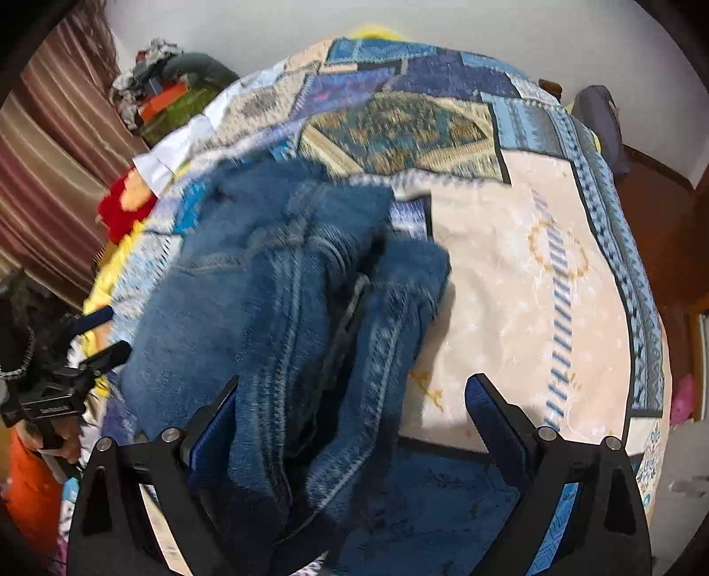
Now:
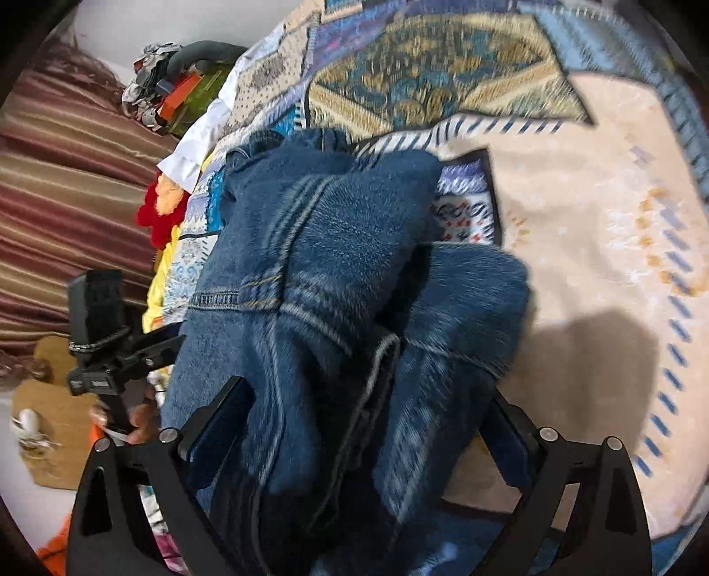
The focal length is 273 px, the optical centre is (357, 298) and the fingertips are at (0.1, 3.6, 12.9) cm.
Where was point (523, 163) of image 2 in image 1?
[453, 204]
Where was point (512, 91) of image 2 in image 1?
[456, 158]
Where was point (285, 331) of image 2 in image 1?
[313, 250]
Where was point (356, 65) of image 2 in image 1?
[347, 119]
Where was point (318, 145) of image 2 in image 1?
[310, 171]
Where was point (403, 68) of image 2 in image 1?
[383, 130]
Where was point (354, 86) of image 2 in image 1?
[342, 135]
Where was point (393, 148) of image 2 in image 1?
[365, 182]
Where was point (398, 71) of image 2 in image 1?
[378, 131]
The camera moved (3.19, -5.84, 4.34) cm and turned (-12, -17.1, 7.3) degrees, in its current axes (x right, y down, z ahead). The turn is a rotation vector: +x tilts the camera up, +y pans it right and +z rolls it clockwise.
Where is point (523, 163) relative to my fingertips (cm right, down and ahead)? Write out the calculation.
Match in image 1: (453, 204)
Lens distortion: too large to triangulate
Estimated depth ≈ 11.1 cm
Right of the camera ≈ 8.7 cm
Down from the camera ≈ -7.1 cm
From the fingertips = (right, down, depth) - fingertips = (8.7, -7.1, 11.1) - (0.1, 3.6, 12.9) = (8.6, -10.7, -1.8) cm
Between the fingers? no
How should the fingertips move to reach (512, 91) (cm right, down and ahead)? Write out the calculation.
Match in image 1: (456, 158)
Lens distortion: too large to triangulate
Estimated depth ≈ 11.8 cm
Right of the camera ≈ 10.3 cm
Down from the camera ≈ -13.7 cm
From the fingertips = (right, down, depth) - fingertips = (10.3, -13.7, 11.8) - (0.1, 3.6, 12.9) = (10.2, -17.3, -1.1) cm
Between the fingers? no
